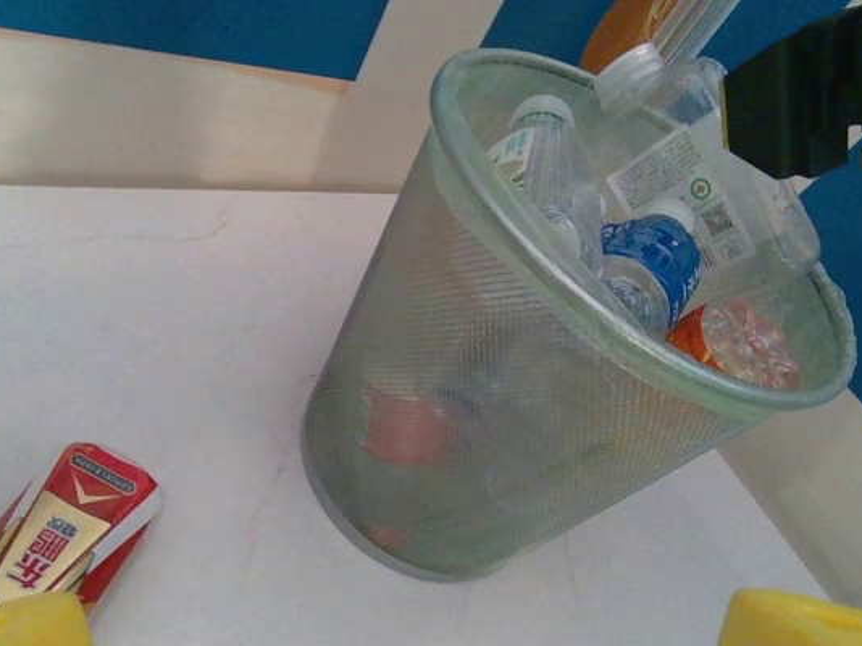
[request] Compared with the left side of the image, does the right side show less or more of the orange bottle @ (735, 339)?
[reply] More.
[request] Would shoving the red-labelled bottle @ (68, 530) leftward bring it closer to the middle of the picture?
[reply] No.
[request] A curtain drawn across the picture starting from the right side would cover which first, the red-labelled bottle @ (68, 530) or the green-labelled bottle @ (530, 144)?
[reply] The green-labelled bottle.
[request] A hand reaching in from which edge of the photo is more likely to knock the blue-labelled bottle @ (649, 268), left or right?
[reply] Right.
[request] To centre the blue-labelled bottle @ (649, 268) in a zoomed-in view, which direction should the image itself be dragged, left or right?
[reply] Left.
[request] Numbering the items starting from the image's left edge, which gets number 1, the orange bottle @ (735, 339) or the green-labelled bottle @ (530, 144)?
[reply] The green-labelled bottle.
